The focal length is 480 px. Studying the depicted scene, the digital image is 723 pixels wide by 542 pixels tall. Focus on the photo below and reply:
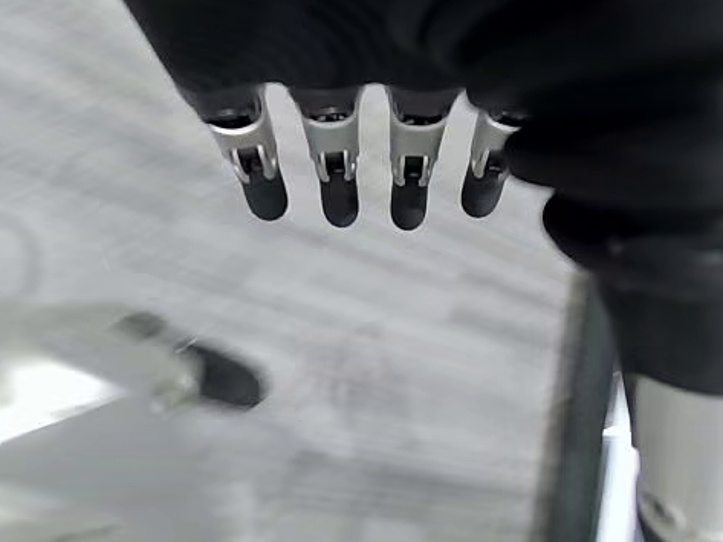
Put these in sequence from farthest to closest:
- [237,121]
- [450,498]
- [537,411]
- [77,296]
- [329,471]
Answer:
[537,411] > [450,498] > [329,471] > [77,296] > [237,121]

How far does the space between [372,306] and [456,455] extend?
0.889 ft

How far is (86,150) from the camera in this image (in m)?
0.586

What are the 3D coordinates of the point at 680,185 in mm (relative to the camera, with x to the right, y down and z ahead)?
(32, -9, 47)

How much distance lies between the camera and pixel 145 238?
0.593m

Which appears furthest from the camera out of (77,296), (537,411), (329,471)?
(537,411)

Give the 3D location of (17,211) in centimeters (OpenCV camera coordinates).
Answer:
(-36.1, -6.0, 55.4)

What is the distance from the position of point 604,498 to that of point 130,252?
701 millimetres

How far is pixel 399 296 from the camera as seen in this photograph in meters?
0.706

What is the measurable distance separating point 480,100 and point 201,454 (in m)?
0.603

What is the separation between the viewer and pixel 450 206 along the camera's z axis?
75.9cm

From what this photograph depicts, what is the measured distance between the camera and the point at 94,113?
1.951 feet

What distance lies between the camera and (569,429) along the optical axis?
0.735 metres

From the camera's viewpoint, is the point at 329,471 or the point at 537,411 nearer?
the point at 329,471

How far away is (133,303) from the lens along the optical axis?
1.892 ft

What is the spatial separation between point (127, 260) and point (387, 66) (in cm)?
56.8

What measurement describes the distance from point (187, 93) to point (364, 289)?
1.943 ft

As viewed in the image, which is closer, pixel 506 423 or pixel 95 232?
pixel 95 232

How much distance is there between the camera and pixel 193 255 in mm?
609

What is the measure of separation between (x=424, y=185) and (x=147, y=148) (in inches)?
20.66

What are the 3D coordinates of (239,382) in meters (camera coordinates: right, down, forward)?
(-0.150, 0.138, 0.595)

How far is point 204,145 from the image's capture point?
0.634 meters
